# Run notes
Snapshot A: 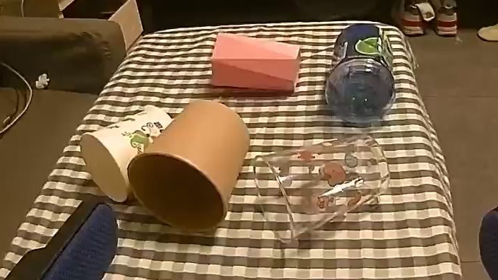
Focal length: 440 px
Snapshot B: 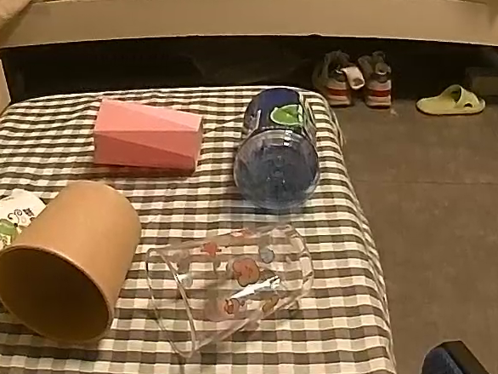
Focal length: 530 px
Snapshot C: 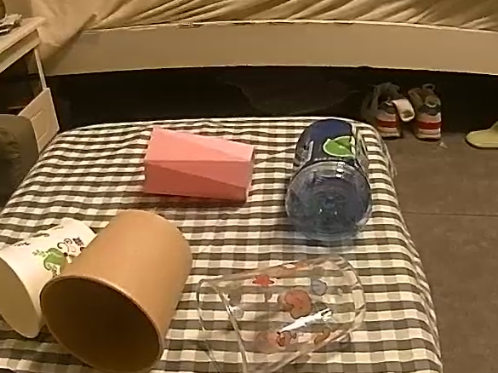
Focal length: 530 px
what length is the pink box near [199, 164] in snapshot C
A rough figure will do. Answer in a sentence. At its longest, the pink box near [199, 164] in snapshot C measures roughly 10 cm.
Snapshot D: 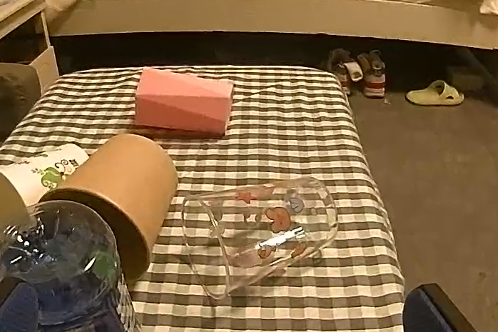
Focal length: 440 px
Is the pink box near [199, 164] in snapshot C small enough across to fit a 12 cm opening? Yes
